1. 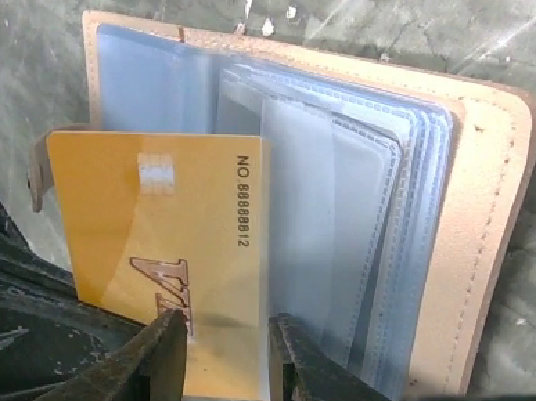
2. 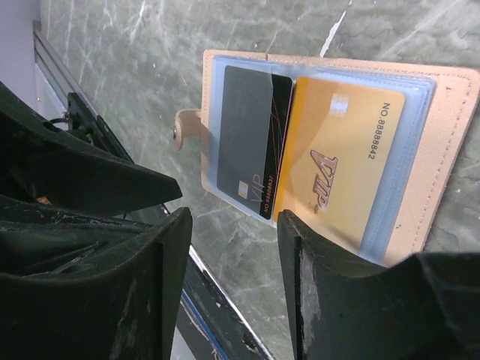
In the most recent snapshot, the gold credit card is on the right.
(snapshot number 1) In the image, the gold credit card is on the left.
